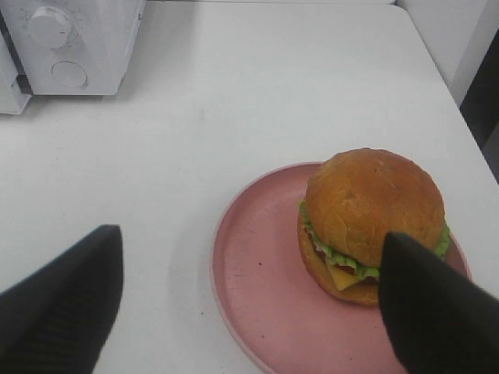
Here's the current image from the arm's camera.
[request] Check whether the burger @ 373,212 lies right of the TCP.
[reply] Yes
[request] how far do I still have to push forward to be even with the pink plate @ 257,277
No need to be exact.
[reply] 21 centimetres
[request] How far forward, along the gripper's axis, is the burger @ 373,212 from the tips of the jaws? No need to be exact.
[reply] 17 centimetres
